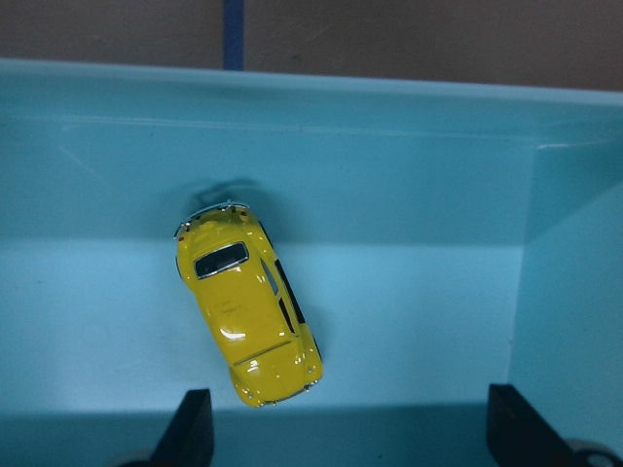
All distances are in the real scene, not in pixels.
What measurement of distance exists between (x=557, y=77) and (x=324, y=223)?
146 millimetres

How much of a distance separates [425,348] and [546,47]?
17.5 cm

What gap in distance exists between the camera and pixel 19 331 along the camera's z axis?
9.02 inches

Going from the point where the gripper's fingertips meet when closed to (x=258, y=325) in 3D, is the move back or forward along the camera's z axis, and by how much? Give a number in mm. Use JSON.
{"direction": "forward", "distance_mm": 46}

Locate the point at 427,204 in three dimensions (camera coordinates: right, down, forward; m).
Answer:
(0.058, -0.013, 0.237)

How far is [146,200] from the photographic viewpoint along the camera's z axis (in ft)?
0.723

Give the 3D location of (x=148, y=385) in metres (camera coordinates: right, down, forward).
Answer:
(-0.091, 0.084, 0.241)

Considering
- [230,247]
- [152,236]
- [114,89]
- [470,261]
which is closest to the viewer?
[114,89]

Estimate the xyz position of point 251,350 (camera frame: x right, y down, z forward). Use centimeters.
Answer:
(-3.0, 5.6, 20.8)

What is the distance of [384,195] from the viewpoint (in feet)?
0.764

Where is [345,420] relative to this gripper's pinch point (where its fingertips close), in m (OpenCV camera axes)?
(0.005, 0.049, 0.098)

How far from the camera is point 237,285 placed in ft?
0.657

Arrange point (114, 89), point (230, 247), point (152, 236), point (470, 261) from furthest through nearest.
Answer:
point (470, 261)
point (152, 236)
point (230, 247)
point (114, 89)

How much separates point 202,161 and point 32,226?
8.8 cm

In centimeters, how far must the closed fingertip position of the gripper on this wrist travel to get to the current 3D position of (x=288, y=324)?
5.8

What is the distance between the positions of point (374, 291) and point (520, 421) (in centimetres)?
12.7

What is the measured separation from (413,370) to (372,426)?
1.61 inches

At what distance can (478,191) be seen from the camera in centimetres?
23.8

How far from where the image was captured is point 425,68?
23.0 cm

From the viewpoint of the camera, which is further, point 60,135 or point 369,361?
point 369,361

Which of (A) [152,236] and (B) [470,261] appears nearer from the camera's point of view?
(A) [152,236]

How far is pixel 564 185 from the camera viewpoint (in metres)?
0.225

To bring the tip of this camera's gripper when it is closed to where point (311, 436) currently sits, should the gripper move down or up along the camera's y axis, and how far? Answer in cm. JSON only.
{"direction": "down", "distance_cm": 5.8}

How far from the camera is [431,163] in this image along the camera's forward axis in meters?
0.232

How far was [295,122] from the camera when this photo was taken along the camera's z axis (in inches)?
8.41

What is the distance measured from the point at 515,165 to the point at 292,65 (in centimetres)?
12.7

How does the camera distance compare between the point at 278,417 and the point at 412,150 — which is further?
the point at 278,417
